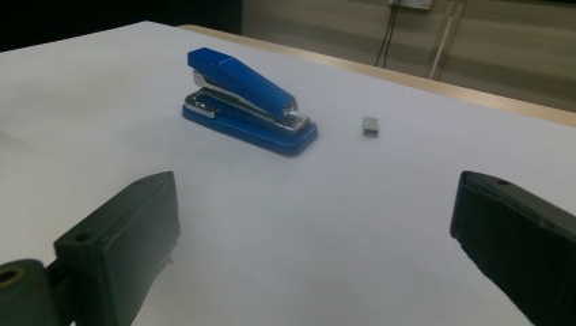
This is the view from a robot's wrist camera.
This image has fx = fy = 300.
The stapler seen at (238,105) is roughly 6 centimeters across.
From where the picture was taken, the stapler seen at (238,105) is about 27 centimeters away.
